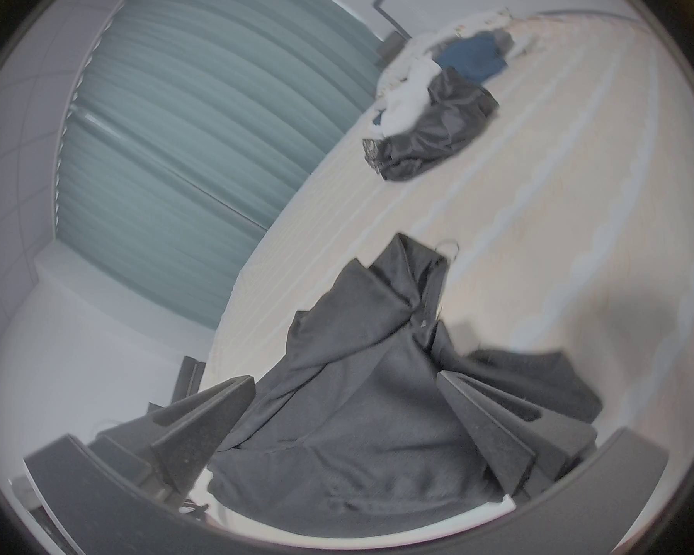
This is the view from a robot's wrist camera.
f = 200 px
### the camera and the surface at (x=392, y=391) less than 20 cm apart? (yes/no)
yes

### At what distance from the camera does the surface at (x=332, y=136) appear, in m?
1.246 m

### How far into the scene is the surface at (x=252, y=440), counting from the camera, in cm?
23.8 cm

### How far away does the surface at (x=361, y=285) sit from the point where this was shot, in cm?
20.9 cm

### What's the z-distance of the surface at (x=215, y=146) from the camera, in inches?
43.7 in

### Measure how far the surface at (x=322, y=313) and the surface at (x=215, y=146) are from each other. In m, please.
1.596 m

